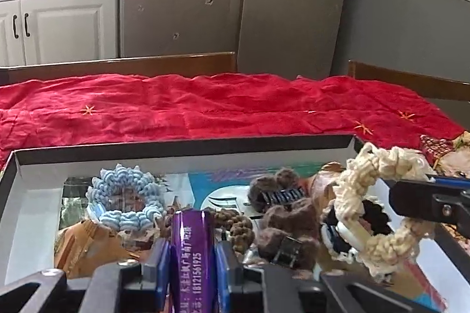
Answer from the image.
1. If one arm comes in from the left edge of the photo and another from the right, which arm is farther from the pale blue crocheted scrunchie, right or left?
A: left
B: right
B: right
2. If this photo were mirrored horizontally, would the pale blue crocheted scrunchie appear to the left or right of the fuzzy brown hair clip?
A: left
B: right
B: right
